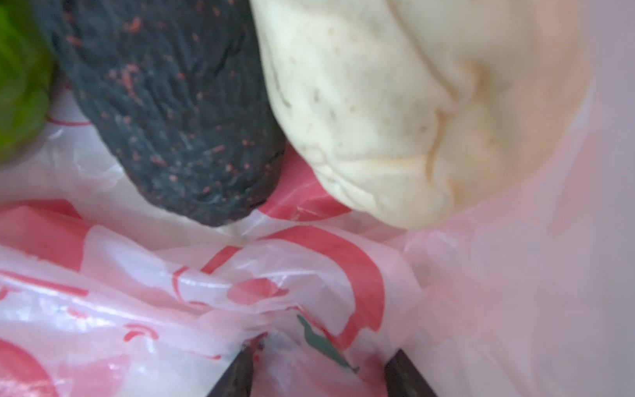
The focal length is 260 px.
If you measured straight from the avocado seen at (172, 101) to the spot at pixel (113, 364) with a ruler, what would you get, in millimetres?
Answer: About 93 mm
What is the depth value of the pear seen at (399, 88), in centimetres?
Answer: About 4.9 cm
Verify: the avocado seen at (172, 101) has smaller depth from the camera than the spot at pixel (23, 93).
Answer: Yep
